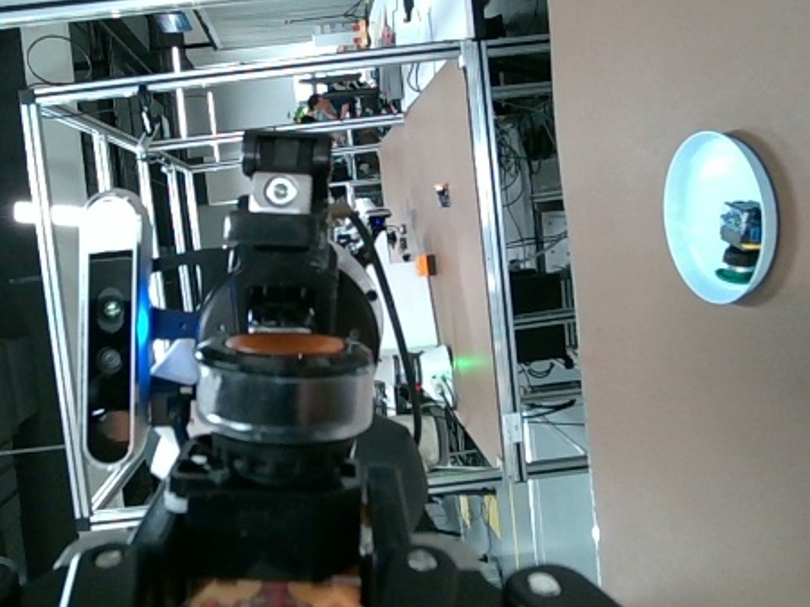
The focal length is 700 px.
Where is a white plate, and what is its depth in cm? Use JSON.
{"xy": [715, 170], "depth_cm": 72.7}
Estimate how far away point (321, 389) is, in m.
0.132
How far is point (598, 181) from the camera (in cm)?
105.2
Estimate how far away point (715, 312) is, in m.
0.772
